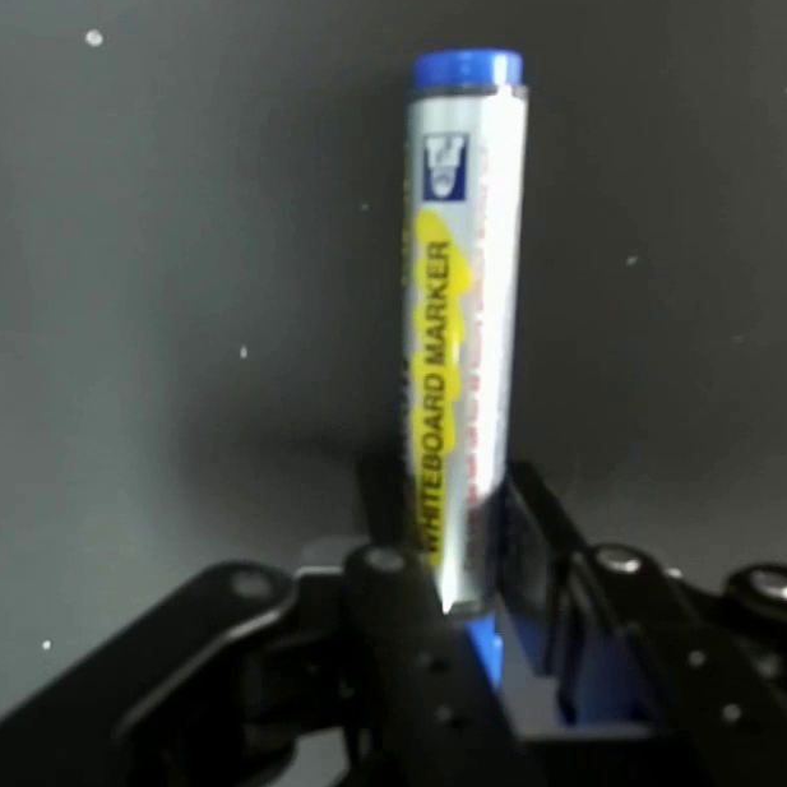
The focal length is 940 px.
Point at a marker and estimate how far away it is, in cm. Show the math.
Position in the image: (466, 324)
Endpoints: (403, 328), (513, 333)
Size in the image = sqrt((513 - 403)**2 + (333 - 328)**2) = 110 px
Real size ~ 1.8 cm
Depth = focal length * real size / size in the image = 940 * 1.8 / 110 = 15.4 cm
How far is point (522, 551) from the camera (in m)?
0.150
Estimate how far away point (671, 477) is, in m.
0.171
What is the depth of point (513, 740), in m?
0.086
